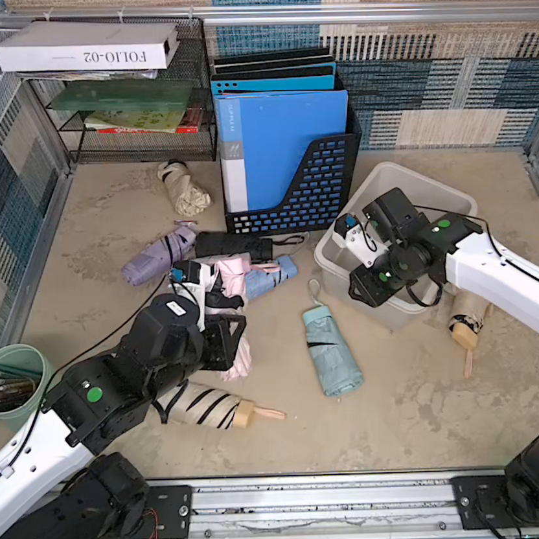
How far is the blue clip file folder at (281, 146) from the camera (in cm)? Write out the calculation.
Edge pixels: (281, 89), (281, 203)
True size: about 22.8 cm
Size in the image = 203 - 89 = 114 px
Focal length: about 490 px
Depth = focal length * true size / size in the image = 490 * 22.8 / 114 = 98.0 cm
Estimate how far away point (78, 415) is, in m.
0.49
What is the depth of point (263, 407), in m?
0.84
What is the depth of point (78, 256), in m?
1.05
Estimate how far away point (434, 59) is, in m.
1.07
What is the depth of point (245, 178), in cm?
98.5
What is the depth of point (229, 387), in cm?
86.5
